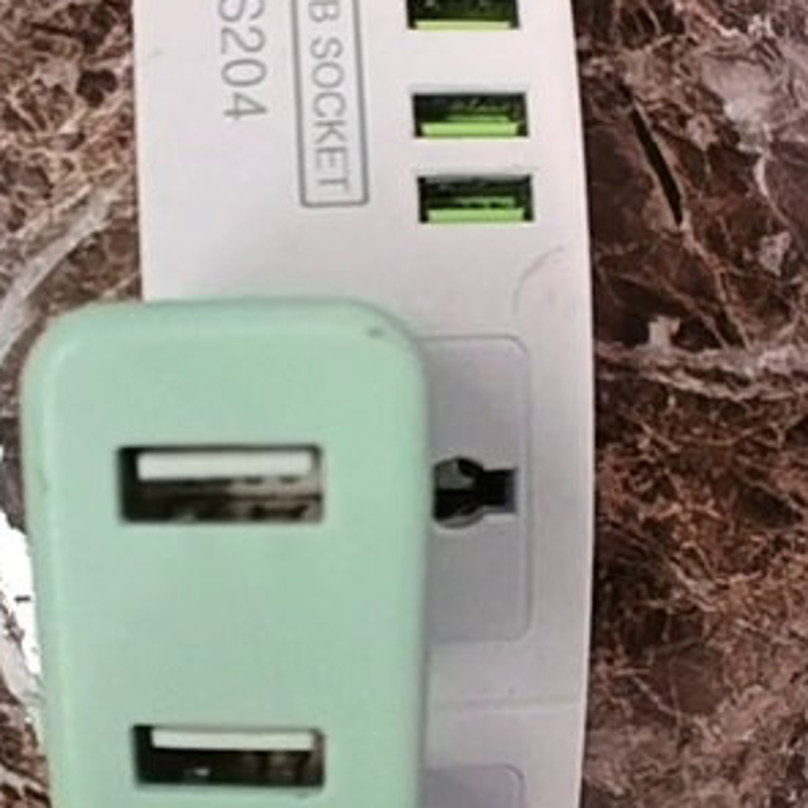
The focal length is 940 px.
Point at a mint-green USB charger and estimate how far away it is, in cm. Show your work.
Position in the image: (227, 454)
Endpoints: (39, 595), (421, 595)
Apparent size = 421 - 39 = 382 px
Real size ≈ 2.4 cm
Distance = focal length * real size / apparent size = 940 * 2.4 / 382 = 5.9 cm
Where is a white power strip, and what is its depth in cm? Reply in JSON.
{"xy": [358, 107], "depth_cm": 9.4}
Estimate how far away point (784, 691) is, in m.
0.13
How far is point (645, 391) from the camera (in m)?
0.13
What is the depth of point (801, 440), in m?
0.13
